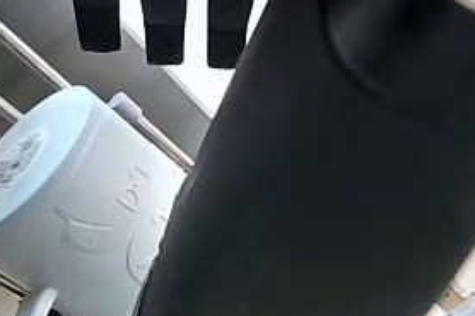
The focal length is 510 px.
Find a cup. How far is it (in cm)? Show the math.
Location: (70, 205)
Endpoints: (27, 288), (136, 130)
Size in pixels = sqrt((136 - 27)^2 + (288 - 130)^2) = 192 px
Actual size: about 6.7 cm
Distance from the camera = focal length * actual size / size in pixels = 510 * 6.7 / 192 = 17.8 cm
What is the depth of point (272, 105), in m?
0.05
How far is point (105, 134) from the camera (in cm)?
19.0
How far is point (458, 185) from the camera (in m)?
0.05
